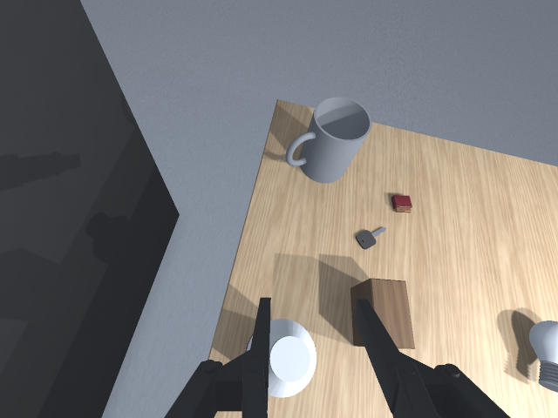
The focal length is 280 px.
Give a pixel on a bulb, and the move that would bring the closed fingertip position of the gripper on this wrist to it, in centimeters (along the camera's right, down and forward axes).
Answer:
[547, 352], offset (31.4, 12.7, 21.0)

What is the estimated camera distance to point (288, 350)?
0.211m

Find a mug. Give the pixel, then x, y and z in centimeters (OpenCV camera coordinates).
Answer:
(325,148), at (6.2, -8.1, 38.1)

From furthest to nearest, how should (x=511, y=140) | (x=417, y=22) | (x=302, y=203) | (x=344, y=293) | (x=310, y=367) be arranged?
(x=417, y=22)
(x=511, y=140)
(x=302, y=203)
(x=344, y=293)
(x=310, y=367)

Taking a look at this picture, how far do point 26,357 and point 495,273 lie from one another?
30.76 inches

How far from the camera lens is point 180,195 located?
119.8cm

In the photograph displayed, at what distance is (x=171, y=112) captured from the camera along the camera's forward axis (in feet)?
4.516

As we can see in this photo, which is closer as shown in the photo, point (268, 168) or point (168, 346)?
point (268, 168)

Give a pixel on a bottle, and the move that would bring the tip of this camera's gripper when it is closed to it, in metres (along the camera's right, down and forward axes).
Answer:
[289,358], offset (-0.010, 0.060, 0.068)

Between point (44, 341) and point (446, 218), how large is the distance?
74.7cm

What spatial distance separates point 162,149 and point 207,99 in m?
0.363

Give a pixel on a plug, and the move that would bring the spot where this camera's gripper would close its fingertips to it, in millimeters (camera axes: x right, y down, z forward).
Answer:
(401,203), offset (174, -59, 302)

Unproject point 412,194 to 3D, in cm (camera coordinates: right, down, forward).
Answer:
(21.9, -2.4, 46.6)

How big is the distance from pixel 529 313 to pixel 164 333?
979 millimetres

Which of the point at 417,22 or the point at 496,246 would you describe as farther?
the point at 417,22

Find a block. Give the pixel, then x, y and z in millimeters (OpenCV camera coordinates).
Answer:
(387, 308), at (119, 110, 313)

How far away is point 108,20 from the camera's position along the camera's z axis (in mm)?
1596

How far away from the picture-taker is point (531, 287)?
16.57 inches

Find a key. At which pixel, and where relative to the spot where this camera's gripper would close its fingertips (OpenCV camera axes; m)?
(368, 238), offset (0.114, -0.007, 0.277)

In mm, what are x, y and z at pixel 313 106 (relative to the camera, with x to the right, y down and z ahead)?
(183, -545, 1512)

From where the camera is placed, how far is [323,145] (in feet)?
1.246

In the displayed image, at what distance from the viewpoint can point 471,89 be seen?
1741mm

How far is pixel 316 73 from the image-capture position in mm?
1625
